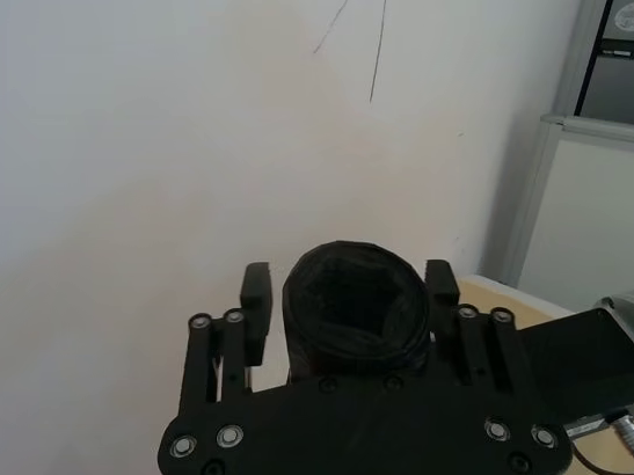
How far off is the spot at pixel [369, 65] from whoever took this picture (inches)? 14.2
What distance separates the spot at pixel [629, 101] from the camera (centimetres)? 88.4
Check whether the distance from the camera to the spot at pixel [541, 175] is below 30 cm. no
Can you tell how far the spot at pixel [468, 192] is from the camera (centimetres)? 62.8
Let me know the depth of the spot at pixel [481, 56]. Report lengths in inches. 20.7
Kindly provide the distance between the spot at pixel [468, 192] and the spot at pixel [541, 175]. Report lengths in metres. 0.294
